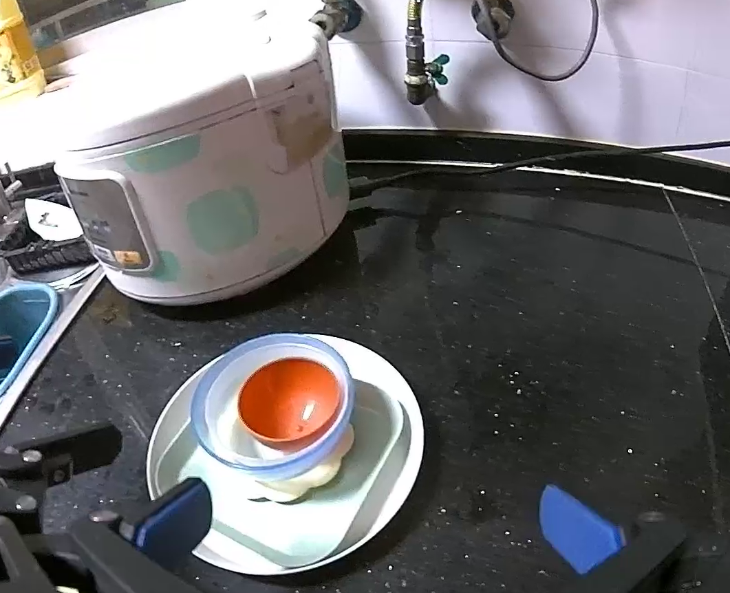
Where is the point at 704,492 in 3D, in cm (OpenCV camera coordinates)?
(22.6, 12.2, 27.2)

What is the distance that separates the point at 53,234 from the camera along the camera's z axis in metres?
0.650

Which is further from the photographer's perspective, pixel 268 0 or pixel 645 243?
pixel 268 0

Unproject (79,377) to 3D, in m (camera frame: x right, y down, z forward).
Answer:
(-0.262, 0.067, 0.420)

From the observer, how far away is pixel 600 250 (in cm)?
47.0

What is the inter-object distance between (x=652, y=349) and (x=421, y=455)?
21.5 centimetres

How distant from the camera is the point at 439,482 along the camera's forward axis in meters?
0.309

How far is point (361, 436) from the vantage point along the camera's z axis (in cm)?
33.3

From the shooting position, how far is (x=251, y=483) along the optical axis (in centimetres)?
30.7

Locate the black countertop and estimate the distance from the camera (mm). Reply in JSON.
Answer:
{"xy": [562, 334], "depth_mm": 392}

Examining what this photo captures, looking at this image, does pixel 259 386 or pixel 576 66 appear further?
pixel 576 66

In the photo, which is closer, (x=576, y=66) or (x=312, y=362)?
(x=312, y=362)

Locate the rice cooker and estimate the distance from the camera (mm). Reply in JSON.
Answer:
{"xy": [211, 183], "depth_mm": 369}

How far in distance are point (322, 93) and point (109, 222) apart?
0.646ft

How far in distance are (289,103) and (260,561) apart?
31.4 cm

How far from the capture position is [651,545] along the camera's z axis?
70mm

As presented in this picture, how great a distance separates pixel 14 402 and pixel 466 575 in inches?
16.70

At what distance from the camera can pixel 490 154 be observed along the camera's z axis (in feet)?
2.006

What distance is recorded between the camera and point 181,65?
34.3 cm
